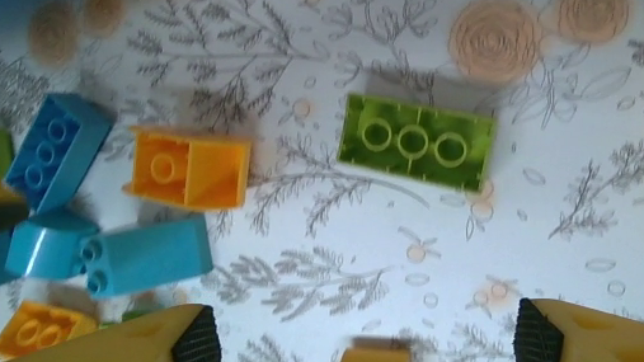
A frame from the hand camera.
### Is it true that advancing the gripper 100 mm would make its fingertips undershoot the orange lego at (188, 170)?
yes

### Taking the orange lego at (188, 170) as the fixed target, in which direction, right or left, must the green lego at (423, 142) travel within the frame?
left

